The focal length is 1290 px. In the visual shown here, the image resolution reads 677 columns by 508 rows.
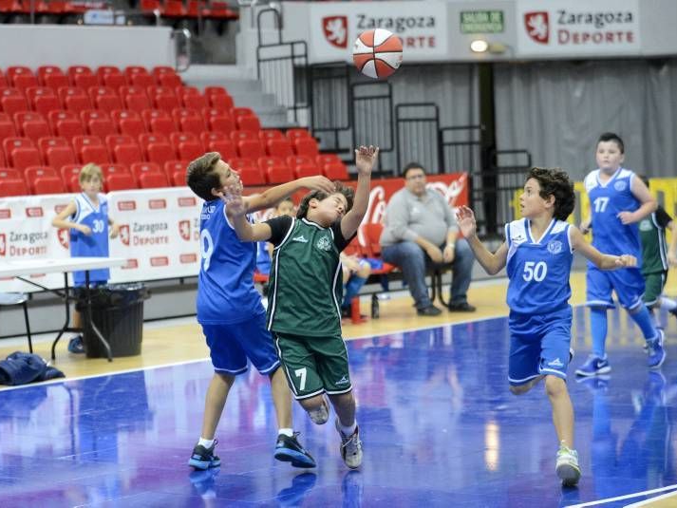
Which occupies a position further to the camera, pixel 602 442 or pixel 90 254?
pixel 90 254

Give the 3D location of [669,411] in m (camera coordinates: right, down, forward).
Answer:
(2.22, 1.06, 8.65)

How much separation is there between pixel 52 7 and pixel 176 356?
1056 centimetres

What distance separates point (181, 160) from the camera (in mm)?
17099

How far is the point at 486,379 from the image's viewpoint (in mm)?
10247

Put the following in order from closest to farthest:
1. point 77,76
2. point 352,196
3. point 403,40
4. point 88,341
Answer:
point 352,196, point 88,341, point 77,76, point 403,40

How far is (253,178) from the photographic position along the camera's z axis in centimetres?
1713

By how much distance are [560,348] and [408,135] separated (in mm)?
16337

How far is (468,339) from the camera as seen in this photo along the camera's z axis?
41.3 ft

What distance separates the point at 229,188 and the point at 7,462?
2.42m

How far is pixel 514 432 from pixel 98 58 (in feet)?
43.9

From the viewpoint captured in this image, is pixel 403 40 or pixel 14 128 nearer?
pixel 14 128

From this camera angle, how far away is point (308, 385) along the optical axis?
6.84 m

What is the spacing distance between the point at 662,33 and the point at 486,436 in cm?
1676

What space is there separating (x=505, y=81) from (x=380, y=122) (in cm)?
284

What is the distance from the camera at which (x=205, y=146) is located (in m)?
17.8

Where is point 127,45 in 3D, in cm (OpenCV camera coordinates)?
(-329, -326, 2015)

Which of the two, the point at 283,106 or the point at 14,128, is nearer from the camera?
the point at 14,128

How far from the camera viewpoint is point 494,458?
7400mm

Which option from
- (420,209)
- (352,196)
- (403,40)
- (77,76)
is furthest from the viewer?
(403,40)

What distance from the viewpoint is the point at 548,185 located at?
7145 millimetres

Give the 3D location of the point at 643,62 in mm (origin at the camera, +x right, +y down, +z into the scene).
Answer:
(5810, -3656, 24610)

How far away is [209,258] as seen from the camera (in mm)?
7217
